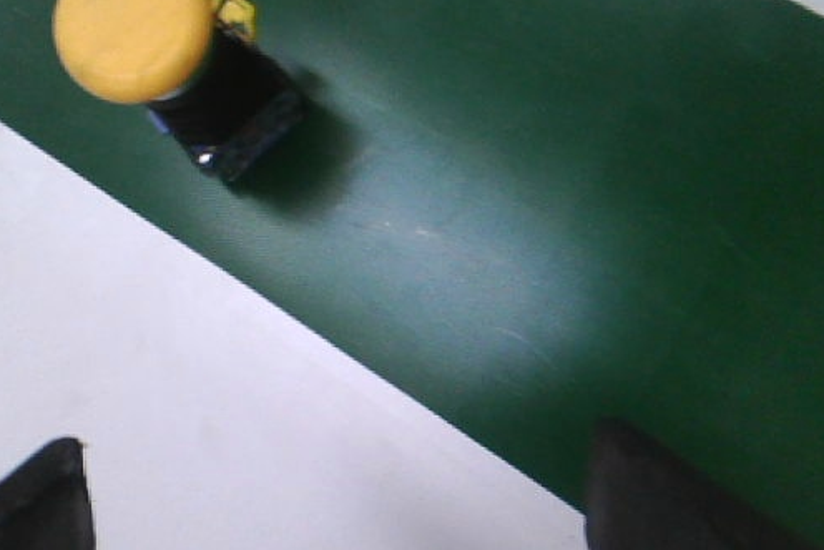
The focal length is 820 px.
Q1. Would you say the yellow button is less than 30 centimetres from the gripper's fingertips? (Y/N)
A1. Y

